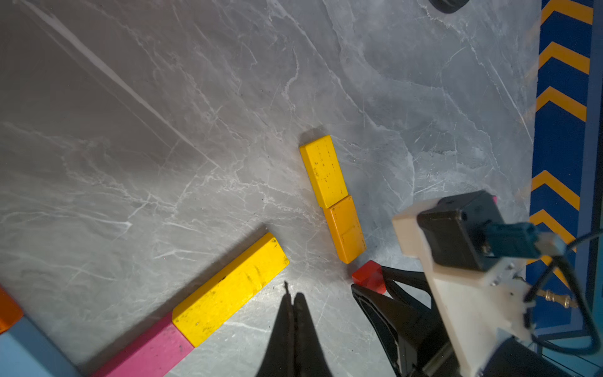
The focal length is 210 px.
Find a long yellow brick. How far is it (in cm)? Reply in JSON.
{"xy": [202, 313], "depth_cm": 15.9}
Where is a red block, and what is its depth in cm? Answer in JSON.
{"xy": [158, 350], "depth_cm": 14.8}
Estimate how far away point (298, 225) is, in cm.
20.4
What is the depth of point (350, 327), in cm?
24.3
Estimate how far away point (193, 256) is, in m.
0.166
